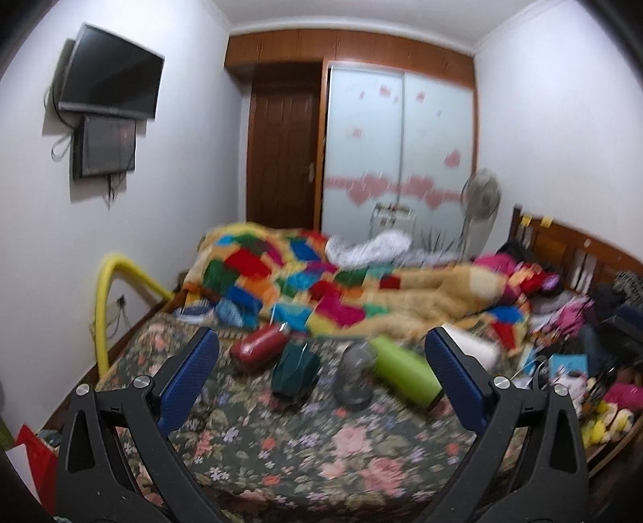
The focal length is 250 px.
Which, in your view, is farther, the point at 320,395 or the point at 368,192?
the point at 368,192

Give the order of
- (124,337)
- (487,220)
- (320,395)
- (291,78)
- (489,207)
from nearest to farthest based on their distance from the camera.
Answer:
1. (320,395)
2. (124,337)
3. (489,207)
4. (487,220)
5. (291,78)

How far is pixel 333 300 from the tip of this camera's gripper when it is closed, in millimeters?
638

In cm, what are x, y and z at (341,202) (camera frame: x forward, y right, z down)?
(219.7, 17.4, -51.7)

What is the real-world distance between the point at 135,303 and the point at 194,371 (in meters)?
1.503

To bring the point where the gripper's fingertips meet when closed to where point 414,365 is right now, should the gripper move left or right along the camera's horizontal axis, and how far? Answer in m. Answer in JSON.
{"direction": "right", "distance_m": 0.149}

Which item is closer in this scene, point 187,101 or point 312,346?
point 312,346

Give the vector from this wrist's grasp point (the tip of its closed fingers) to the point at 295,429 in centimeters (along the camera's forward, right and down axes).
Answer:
(16.8, -3.9, 21.5)

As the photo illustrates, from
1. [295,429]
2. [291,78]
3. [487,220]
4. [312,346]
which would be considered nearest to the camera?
[295,429]

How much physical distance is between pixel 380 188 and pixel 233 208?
1626mm

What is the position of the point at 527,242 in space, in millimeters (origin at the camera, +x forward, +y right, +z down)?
(1215, 1357, -109)

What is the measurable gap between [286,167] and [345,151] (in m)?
0.870

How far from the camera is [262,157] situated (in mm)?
2635

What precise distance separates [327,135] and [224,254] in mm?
1629

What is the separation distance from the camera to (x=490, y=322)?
640 millimetres

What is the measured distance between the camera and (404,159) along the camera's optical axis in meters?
2.017

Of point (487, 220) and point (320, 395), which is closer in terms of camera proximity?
point (320, 395)

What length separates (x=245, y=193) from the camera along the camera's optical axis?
2.785m

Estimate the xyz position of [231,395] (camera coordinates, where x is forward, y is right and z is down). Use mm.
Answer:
(349, -151, 227)

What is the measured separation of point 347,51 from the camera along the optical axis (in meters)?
1.657

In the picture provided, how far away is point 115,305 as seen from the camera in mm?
971

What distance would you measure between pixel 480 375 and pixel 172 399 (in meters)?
0.113

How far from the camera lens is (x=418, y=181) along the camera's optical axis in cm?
206.4

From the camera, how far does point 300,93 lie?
7.721 feet

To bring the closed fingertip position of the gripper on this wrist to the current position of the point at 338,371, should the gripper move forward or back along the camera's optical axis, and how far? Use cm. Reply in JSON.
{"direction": "forward", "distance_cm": 23.0}

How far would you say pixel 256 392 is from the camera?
361 millimetres

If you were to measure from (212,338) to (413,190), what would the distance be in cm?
227.9
